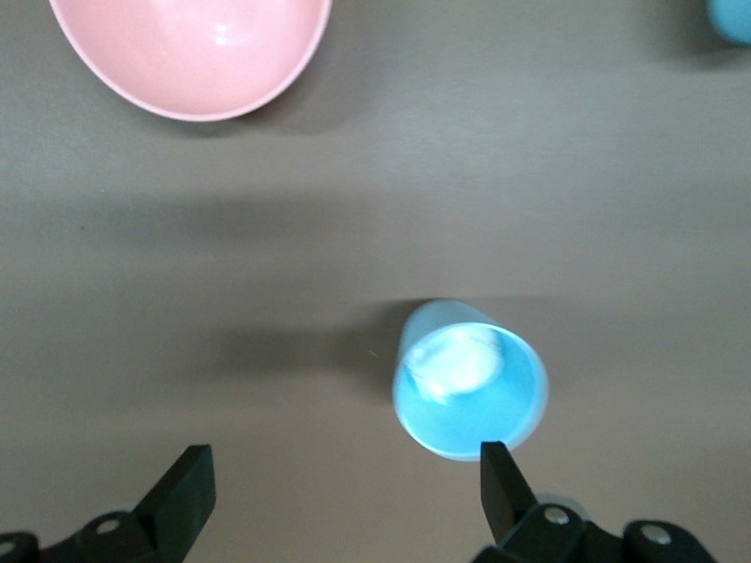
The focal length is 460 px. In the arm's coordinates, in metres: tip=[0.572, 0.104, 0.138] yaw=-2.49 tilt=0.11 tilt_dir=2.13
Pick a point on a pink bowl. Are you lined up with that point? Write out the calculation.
Pink bowl: pixel (185, 59)
Going straight down, the gripper lands at: (361, 323)
Error right in the image: about -0.092 m
Error up in the image: about 0.162 m
Image right, in the arm's axes = (cos(yaw), sin(yaw)) = (cos(-2.49), sin(-2.49)) = (-0.795, -0.606)
Image up, in the arm's axes = (-sin(yaw), cos(yaw)) = (0.606, -0.795)
Move = error right * image right + error up * image up = -0.092 * (-0.795, -0.606) + 0.162 * (0.606, -0.795) = (0.171, -0.073) m
Goal = tip + move = (0.572, 0.104) + (0.171, -0.073) = (0.743, 0.031) m
Length of the move = sqrt(0.171^2 + (-0.073)^2) = 0.186 m
Lined up (within 0.02 m)? 0.186 >= 0.02, so no
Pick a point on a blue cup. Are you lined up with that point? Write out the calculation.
Blue cup: pixel (471, 381)
Going straight down, the gripper lands at: (361, 323)
Error right in the image: about 0.069 m
Error up in the image: about -0.031 m
Image right, in the arm's axes = (cos(yaw), sin(yaw)) = (cos(-2.49), sin(-2.49)) = (-0.795, -0.606)
Image up, in the arm's axes = (-sin(yaw), cos(yaw)) = (0.606, -0.795)
Move = error right * image right + error up * image up = 0.069 * (-0.795, -0.606) + (-0.031) * (0.606, -0.795) = (-0.074, -0.017) m
Goal = tip + move = (0.572, 0.104) + (-0.074, -0.017) = (0.498, 0.087) m
Length of the move = sqrt((-0.074)^2 + (-0.017)^2) = 0.076 m
Lined up (within 0.02 m)? 0.076 >= 0.02, so no
